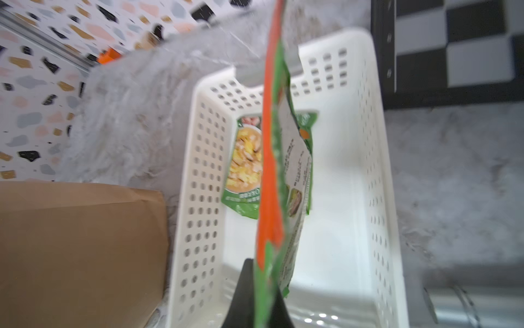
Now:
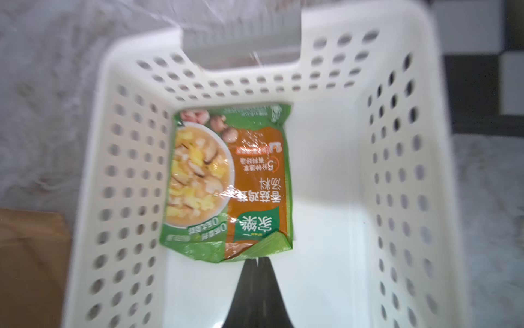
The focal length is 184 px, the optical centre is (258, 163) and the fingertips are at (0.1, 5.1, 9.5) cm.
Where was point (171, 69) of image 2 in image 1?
[228, 90]
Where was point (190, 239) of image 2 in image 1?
[240, 200]
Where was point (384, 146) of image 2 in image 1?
[364, 119]
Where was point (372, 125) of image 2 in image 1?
[360, 107]
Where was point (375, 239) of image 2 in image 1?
[367, 186]
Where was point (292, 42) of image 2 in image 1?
[296, 64]
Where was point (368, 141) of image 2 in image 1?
[360, 119]
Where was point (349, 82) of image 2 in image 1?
[342, 82]
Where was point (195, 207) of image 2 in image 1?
[245, 181]
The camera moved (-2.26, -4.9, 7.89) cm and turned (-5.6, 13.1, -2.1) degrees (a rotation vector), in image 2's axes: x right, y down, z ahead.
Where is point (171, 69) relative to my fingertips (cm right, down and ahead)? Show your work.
Same point in image 1: (228, 90)
Lens distortion: small
Without the rotation = (228, 90) rotated by (5.6, -13.1, 2.1) degrees = (183, 60)
Disparity in x = 183 − 171 = 12 px
Pixels from centre = 183 − 258 = -75 px
Depth = (focal length × move right − pixels from centre × move ahead) / disparity = (184 × (-2.26) − (-75) × 7.89) / 12 = (-415.84 − (-591.75)) / 12 = 175.91 / 12 = 14.7 cm
Right of the camera ≈ -7.0 cm
Down from the camera ≈ -7.0 cm
From the fingertips = (right, down, depth) − fingertips = (-7.0, -7.0, 14.7) − (0.1, 5.1, 9.5) = (-7.1, -12.1, 5.2) cm
Is that point where the fingertips would close? no
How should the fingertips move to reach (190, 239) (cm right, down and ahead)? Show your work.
Same point in image 1: (240, 200)
Lens distortion: small
Without the rotation = (240, 200) rotated by (5.6, -13.1, 2.1) degrees = (195, 181)
Disparity in y = 181 − 239 = -58 px
Pixels from centre = 181 − 163 = 18 px
Depth = (focal length × move down − pixels from centre × move ahead) / disparity = (184 × (-4.9) − 18 × 7.89) / (-58) = (-901.6 − 142.02) / (-58) = -1043.62 / (-58) = 18.0 cm
Right of the camera ≈ -6.6 cm
Down from the camera ≈ 6.9 cm
From the fingertips = (right, down, depth) − fingertips = (-6.6, 6.9, 18.0) − (0.1, 5.1, 9.5) = (-6.7, 1.8, 8.5) cm
Is that point where the fingertips would close? no
